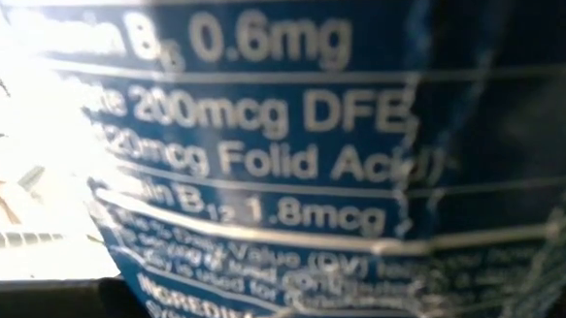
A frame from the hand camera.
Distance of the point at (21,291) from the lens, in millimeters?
Roughly 36 millimeters from the viewpoint.

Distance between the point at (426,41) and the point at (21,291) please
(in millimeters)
It comes to 62 millimeters.

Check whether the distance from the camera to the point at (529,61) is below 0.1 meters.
yes

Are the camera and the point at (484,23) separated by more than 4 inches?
no

